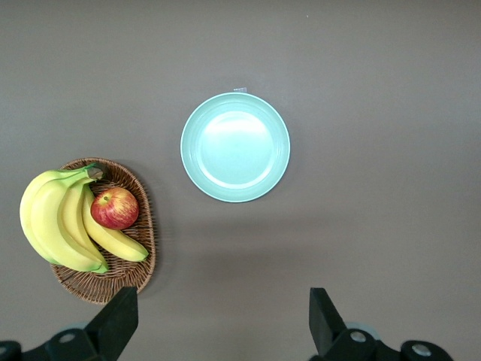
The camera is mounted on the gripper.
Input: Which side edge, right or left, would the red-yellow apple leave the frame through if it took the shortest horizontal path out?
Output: left
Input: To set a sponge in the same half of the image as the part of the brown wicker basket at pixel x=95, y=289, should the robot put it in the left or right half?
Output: left
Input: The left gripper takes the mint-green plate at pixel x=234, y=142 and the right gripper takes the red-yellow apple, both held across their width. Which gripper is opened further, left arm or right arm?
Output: left arm
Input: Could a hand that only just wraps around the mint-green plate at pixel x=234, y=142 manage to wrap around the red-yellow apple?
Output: yes
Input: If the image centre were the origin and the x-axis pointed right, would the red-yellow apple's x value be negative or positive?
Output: negative
